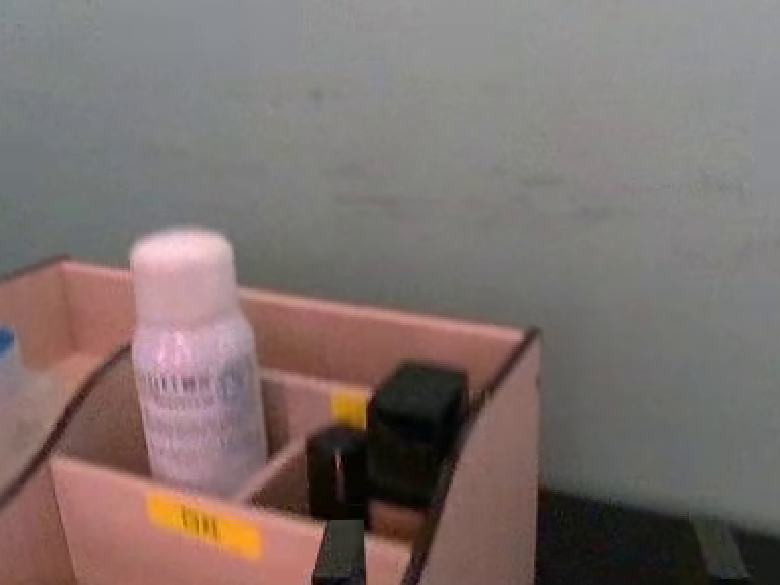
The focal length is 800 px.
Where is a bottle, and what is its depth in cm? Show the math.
Location: (193, 338)
Opposite edges: (135, 369), (254, 356)
Span in pixels = √((254 - 135)² + (369 - 356)²) = 120 px
Real span ≈ 4.2 cm
Depth = focal length × real span / span in pixels = 800 × 4.2 / 120 = 28.0 cm
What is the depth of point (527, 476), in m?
0.354
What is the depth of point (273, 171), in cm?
47.8
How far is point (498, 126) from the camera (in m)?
0.421
